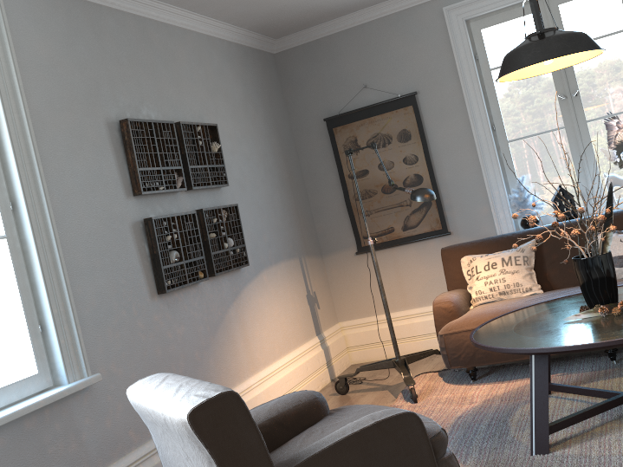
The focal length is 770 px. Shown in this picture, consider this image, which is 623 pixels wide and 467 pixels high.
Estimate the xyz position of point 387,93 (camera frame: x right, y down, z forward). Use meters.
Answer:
(0.60, -1.11, 6.05)

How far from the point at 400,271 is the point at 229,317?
1.87 metres

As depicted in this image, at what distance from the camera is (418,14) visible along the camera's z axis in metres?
5.90

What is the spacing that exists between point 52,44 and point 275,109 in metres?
2.58

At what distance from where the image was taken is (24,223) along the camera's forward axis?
10.9 ft

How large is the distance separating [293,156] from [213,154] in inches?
57.8

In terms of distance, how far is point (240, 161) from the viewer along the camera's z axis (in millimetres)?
5363

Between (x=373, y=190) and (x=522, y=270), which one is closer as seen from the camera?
(x=522, y=270)

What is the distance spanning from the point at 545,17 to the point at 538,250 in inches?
69.4

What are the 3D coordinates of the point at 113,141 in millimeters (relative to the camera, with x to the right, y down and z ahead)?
(-1048, -485, 4033)

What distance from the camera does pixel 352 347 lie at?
6.33 meters

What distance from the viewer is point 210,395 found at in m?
2.26

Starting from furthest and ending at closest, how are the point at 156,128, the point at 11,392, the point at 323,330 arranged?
the point at 323,330 → the point at 156,128 → the point at 11,392

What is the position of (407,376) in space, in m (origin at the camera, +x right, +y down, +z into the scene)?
(0.60, 0.89, 4.79)

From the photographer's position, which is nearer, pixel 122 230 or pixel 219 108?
pixel 122 230

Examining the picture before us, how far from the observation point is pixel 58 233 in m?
3.50

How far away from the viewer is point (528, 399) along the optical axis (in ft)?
13.6

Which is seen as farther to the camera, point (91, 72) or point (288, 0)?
point (288, 0)

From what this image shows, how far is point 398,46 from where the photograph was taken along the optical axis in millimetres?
5978

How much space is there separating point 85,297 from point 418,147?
319 cm

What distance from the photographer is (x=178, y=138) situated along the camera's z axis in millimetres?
4576

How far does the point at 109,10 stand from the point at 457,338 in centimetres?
279

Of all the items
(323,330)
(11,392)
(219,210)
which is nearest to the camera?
(11,392)
